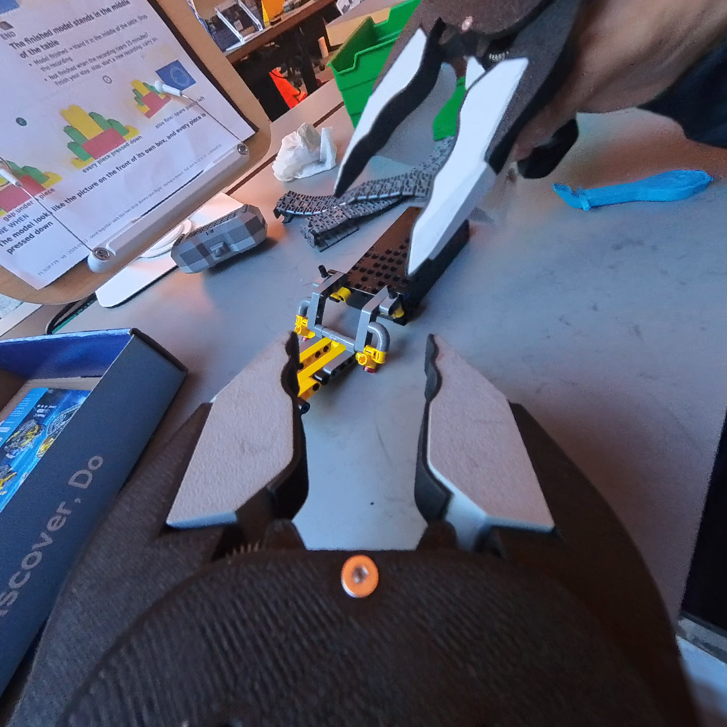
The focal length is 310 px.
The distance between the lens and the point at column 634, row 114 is 11.5 in.
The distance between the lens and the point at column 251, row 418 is 3.4 in.
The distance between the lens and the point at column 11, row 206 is 10.1 in.
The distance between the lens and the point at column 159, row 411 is 9.4 in.
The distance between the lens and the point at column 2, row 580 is 6.0 in.
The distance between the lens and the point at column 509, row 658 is 1.6 in.
